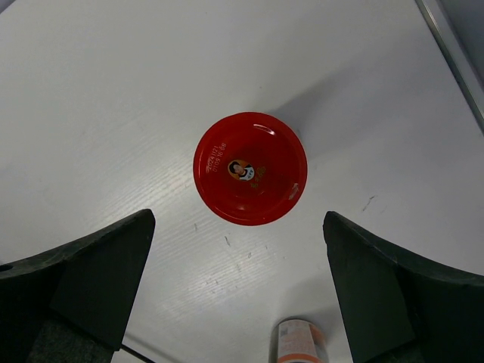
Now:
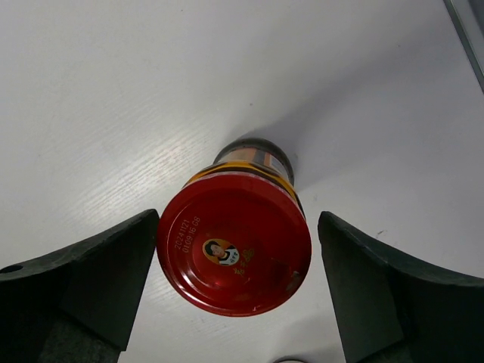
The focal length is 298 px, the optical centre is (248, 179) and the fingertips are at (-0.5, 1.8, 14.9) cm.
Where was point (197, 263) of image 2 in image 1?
[223, 180]
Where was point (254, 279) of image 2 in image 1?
[265, 192]
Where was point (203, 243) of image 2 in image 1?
[228, 164]
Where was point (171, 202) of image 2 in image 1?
[203, 133]
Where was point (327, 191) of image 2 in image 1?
[325, 162]
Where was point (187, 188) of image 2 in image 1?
[215, 124]
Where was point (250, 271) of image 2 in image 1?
[262, 185]
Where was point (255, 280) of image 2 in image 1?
[266, 193]
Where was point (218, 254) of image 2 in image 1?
[238, 172]
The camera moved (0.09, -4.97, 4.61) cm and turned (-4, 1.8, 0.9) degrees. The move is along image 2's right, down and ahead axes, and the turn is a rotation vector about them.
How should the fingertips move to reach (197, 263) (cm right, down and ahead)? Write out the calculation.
Same point in image 1: (223, 180)
Lens distortion: small
Without the rotation = (223, 180) rotated by (4, -1.8, -0.9) degrees = (213, 160)
Disparity in y = 160 - 263 = -103 px
Pixels from centre = 160 - 179 = -19 px
Depth = (focal length × move down - pixels from centre × move ahead) / disparity = (298 × (-4.97) - (-19) × 4.61) / (-103) = (-1481.06 - (-87.59)) / (-103) = -1393.47 / (-103) = 13.5 cm
Right of the camera = (x - centre x) × depth / focal length = (197 - 248) × 13.5 / 298 = -2.3 cm
Down from the camera = (y - centre y) × depth / focal length = (263 - 179) × 13.5 / 298 = 3.8 cm
From the fingertips = (right, down, depth) - fingertips = (-2.3, 3.8, 13.5) - (-0.5, 1.8, 14.9) = (-1.8, 2.0, -1.4) cm
Between the fingers? yes
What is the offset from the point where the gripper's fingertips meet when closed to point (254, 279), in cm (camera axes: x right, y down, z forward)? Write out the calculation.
Same point in image 1: (265, 192)
Lens distortion: small
Without the rotation = (265, 192) rotated by (4, -1.8, -0.9) degrees = (256, 171)
Disparity in y = 171 - 279 = -108 px
Pixels from centre = 171 - 179 = -8 px
Depth = (focal length × move down - pixels from centre × move ahead) / disparity = (298 × (-4.97) - (-8) × 4.61) / (-108) = (-1481.06 - (-36.88)) / (-108) = -1444.18 / (-108) = 13.4 cm
Right of the camera = (x - centre x) × depth / focal length = (254 - 248) × 13.4 / 298 = 0.3 cm
Down from the camera = (y - centre y) × depth / focal length = (279 - 179) × 13.4 / 298 = 4.5 cm
From the fingertips = (right, down, depth) - fingertips = (0.3, 4.5, 13.4) - (-0.5, 1.8, 14.9) = (0.8, 2.7, -1.5) cm
Between the fingers? maybe
